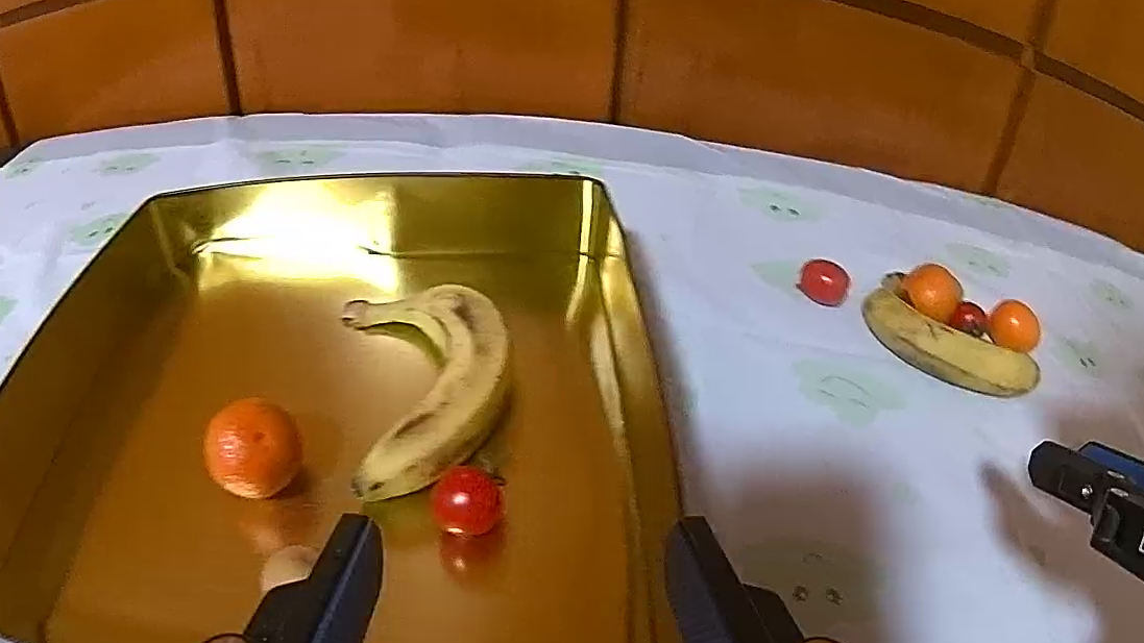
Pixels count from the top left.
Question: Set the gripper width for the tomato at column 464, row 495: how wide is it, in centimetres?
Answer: 2.5

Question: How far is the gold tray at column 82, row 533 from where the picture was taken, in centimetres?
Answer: 22.2

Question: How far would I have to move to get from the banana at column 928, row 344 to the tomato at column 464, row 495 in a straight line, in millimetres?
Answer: 269

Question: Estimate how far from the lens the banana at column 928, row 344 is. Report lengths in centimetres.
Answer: 30.7

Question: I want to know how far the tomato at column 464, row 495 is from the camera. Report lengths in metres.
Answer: 0.222

